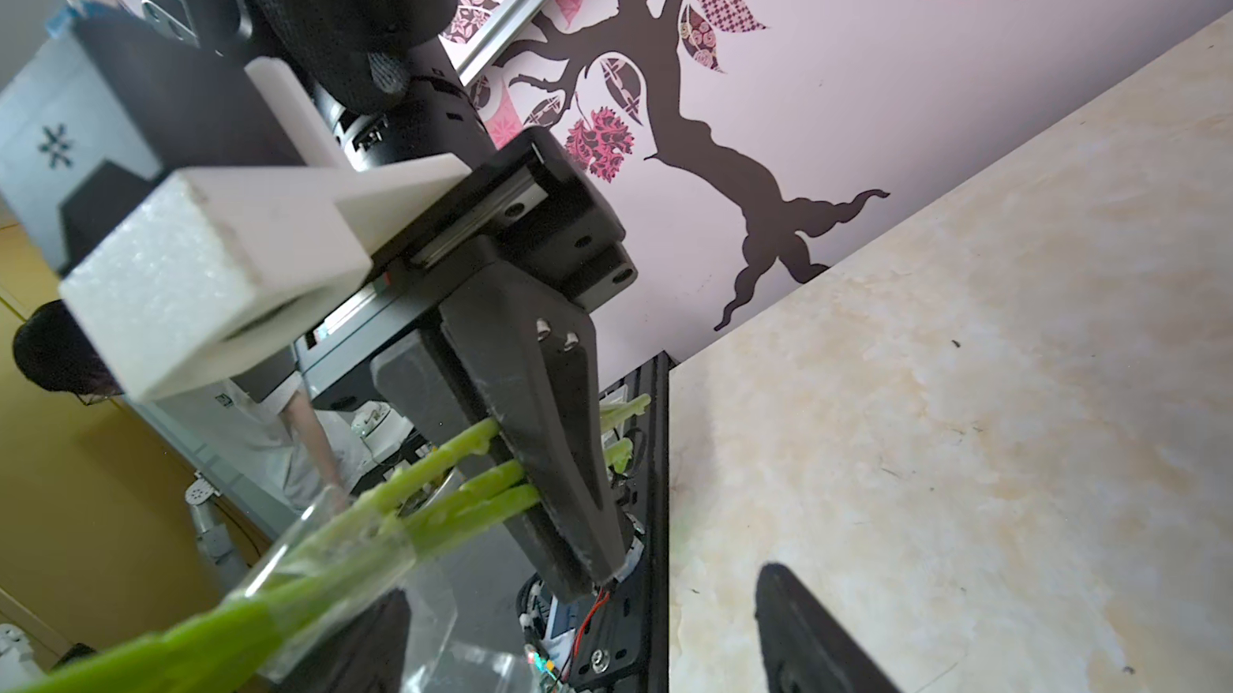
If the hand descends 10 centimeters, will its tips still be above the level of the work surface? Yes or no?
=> Yes.
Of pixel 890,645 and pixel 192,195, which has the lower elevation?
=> Pixel 890,645.
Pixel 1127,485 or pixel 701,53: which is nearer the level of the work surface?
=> Pixel 1127,485.
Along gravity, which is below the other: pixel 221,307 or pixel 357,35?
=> Pixel 221,307.
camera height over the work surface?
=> 29.3 centimeters.
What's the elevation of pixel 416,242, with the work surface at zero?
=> 30.2 centimeters.
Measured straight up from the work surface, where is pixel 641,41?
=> 32.3 centimeters.
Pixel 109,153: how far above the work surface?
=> 33.3 centimeters.
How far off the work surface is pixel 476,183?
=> 30.3 centimeters.
